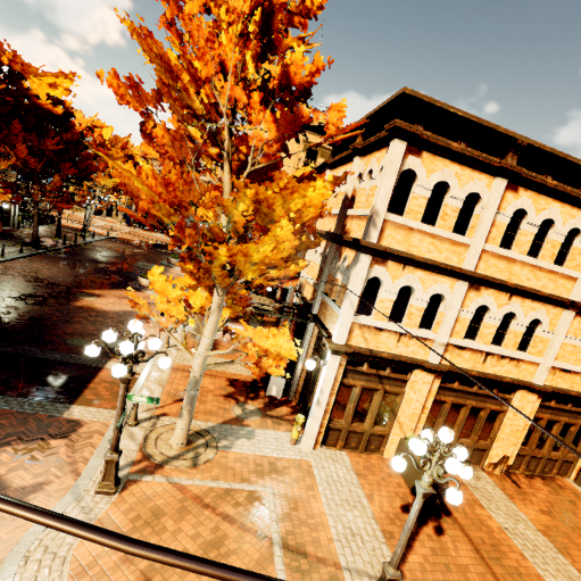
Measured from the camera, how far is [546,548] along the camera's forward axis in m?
8.54

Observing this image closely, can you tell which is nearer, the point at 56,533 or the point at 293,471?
the point at 56,533

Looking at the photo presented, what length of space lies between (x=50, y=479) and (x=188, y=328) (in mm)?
10797

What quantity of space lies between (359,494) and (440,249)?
684cm

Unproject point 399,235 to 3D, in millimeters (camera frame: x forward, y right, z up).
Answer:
(9542, 2886, 1410)

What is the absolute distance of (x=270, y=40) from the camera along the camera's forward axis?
7.32 meters

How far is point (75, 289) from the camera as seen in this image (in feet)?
66.0

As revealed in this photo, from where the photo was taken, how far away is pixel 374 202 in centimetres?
926

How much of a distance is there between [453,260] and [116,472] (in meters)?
9.54

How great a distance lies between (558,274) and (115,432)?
40.4 ft

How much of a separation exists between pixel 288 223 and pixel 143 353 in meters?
3.68

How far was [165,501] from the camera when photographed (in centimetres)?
744

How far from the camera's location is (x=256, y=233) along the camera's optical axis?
321 inches

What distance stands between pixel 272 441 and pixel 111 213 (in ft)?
173

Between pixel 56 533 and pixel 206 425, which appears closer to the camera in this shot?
pixel 56 533

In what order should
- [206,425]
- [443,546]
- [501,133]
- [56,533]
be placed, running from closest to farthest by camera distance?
[56,533], [443,546], [501,133], [206,425]

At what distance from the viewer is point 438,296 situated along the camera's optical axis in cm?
1024

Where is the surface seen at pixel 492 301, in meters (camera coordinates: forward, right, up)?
(10.31, 5.93, -0.35)

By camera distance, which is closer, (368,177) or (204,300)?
(204,300)

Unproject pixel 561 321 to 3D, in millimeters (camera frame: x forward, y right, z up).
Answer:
(10714, 8361, -958)

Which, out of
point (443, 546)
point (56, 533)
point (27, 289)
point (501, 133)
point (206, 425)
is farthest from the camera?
point (27, 289)

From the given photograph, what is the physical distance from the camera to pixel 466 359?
34.9ft

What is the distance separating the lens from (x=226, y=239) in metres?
8.24
